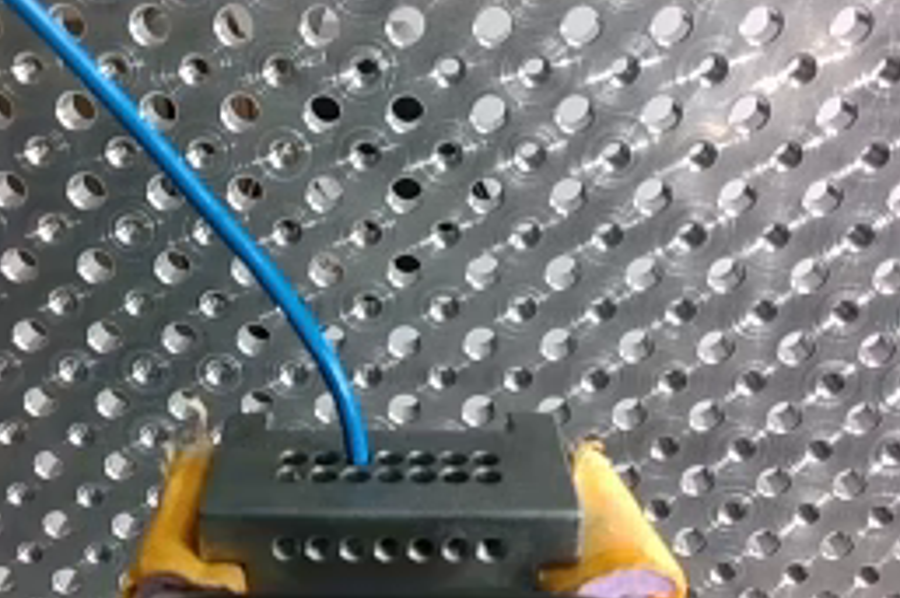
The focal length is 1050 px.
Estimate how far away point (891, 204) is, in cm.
25.6
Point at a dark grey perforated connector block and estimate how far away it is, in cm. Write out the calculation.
Location: (446, 519)
Endpoints: (204, 506), (575, 502)
Size in the image = √((575 - 204)² + (506 - 502)²) = 371 px
Real size ≈ 3.9 cm
Distance from the camera = focal length · real size / size in the image = 1050 · 3.9 / 371 = 11.0 cm
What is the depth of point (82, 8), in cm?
24.7
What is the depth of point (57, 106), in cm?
25.7
